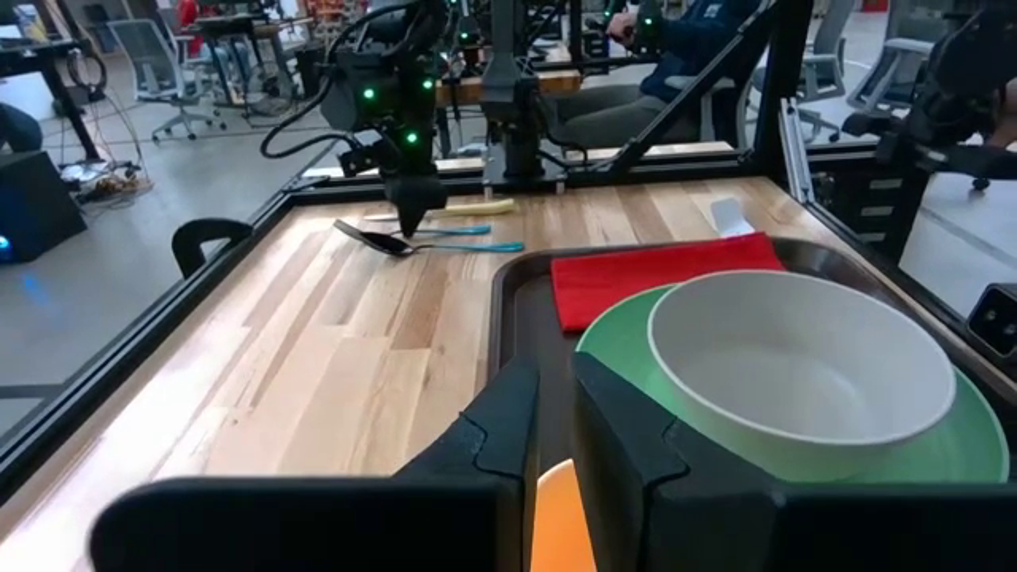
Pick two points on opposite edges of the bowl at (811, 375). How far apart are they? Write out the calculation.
Actual size ≈ 17.0 cm
Edge pixels: (663, 296), (914, 437)
Size in pixels = sqrt((914 - 663)^2 + (437 - 296)^2) = 288 px
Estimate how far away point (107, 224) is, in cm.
317.1
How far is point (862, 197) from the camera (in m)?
0.754
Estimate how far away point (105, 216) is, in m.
3.310
